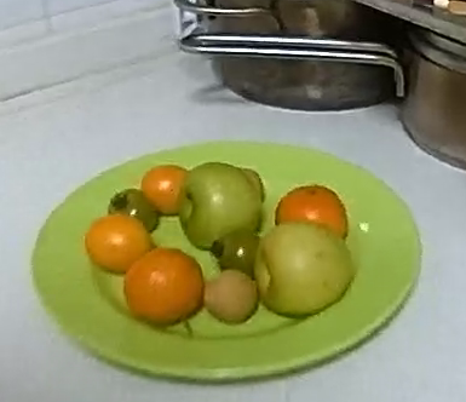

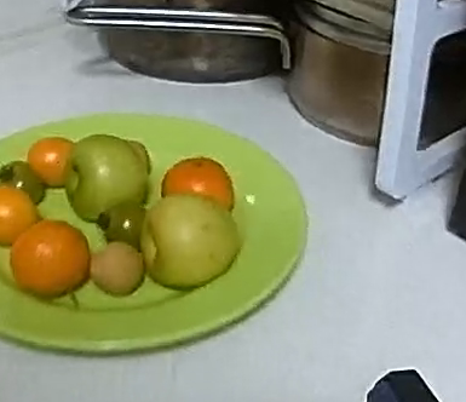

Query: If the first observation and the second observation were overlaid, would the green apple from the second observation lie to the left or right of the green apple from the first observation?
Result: left
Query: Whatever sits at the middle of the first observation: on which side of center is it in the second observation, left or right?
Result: left
